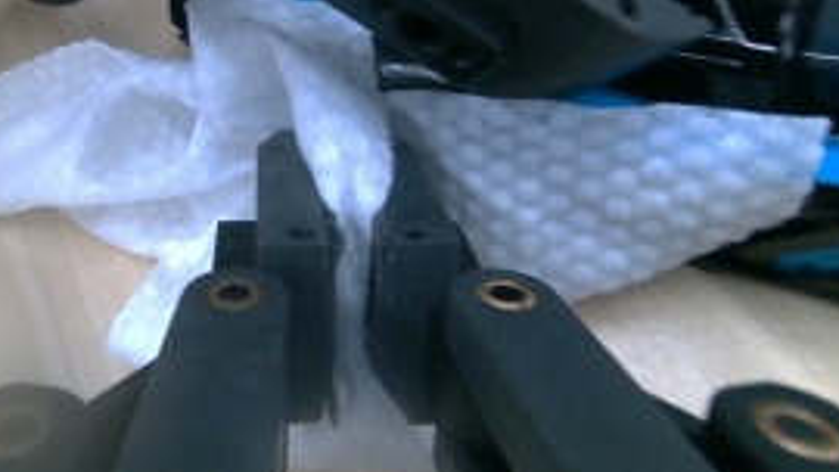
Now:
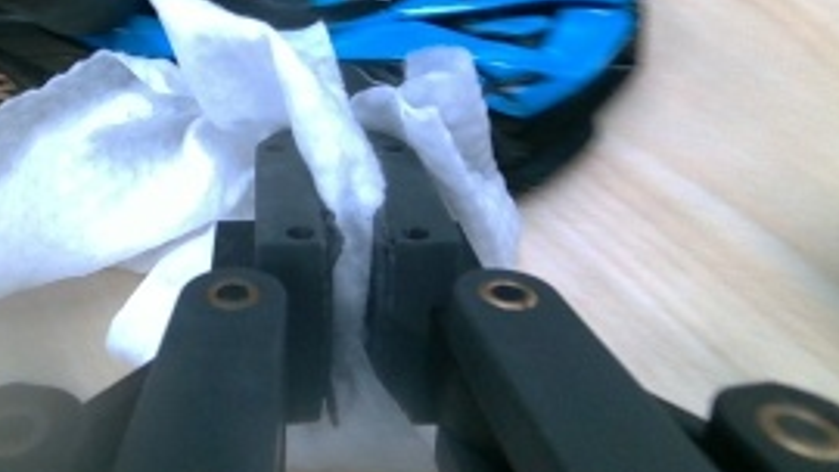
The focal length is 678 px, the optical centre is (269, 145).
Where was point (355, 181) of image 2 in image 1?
moved
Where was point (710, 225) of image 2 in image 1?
out of view
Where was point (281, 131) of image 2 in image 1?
moved
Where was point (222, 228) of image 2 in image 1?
on the gripper
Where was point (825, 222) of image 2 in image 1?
out of view
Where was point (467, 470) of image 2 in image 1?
on the gripper
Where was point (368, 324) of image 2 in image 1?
on the gripper
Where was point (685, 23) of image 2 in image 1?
out of view
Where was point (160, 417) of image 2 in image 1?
on the gripper
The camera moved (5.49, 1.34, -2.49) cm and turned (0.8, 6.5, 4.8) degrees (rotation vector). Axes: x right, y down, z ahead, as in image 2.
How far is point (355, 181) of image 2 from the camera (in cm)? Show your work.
Same point in image 1: it moved, so can't triangulate
Depth ~ 7.4 cm
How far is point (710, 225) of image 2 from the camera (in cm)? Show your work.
Same point in image 1: out of view, so can't triangulate
Depth ~ 10.3 cm
